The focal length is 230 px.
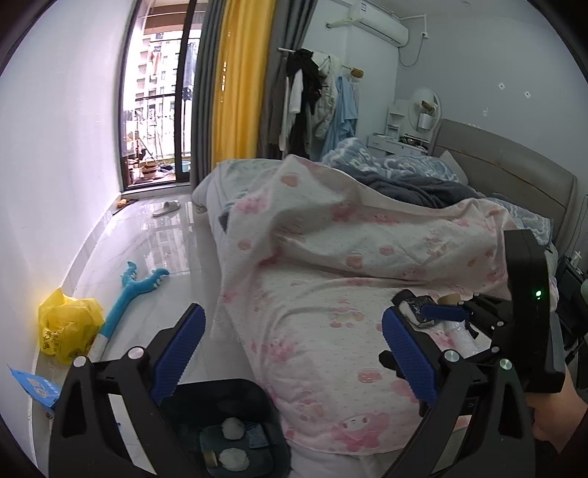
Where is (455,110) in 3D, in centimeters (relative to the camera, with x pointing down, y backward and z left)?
(-134.1, -152.9, -164.3)

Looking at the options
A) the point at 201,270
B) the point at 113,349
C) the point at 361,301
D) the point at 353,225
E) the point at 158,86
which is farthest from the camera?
the point at 158,86

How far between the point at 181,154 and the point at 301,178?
1991 millimetres

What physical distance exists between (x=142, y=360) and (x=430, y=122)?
256.7cm

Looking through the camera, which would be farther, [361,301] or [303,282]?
[303,282]

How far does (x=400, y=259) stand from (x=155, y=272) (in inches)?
39.20

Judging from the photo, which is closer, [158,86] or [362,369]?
[362,369]

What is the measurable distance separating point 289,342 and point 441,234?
348 mm

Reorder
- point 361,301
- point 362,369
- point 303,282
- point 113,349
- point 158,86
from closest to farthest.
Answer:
point 362,369, point 361,301, point 303,282, point 113,349, point 158,86

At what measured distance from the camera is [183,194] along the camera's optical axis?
1877 millimetres

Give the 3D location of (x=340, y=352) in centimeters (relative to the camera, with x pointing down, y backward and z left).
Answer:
(13.7, -26.0, -6.1)

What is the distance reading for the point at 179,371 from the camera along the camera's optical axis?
0.076 meters

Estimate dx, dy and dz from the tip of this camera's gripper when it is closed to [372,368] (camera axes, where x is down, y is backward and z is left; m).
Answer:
(0.115, -0.101, -0.097)

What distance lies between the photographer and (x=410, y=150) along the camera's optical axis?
1904 mm

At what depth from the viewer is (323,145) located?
6.865 ft

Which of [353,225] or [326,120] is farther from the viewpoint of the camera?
[326,120]

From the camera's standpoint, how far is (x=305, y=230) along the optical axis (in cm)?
39.7

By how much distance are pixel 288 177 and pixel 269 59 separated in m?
1.824

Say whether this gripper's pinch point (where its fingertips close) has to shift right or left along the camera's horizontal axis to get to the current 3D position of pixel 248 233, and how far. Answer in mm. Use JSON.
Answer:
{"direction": "left", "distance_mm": 75}

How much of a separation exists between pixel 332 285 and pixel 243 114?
1.811m

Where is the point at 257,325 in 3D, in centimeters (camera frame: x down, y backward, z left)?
(14.3, -37.6, 6.2)

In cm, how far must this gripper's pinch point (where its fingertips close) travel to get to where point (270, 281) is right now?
26.3

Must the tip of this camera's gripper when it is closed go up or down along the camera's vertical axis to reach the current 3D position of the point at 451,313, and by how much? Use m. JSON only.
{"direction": "down", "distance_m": 0.038}

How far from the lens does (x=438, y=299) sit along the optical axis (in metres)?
0.324

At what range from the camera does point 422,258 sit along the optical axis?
14.50 inches

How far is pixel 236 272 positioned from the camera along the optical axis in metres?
0.396

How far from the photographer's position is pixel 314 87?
1539 millimetres
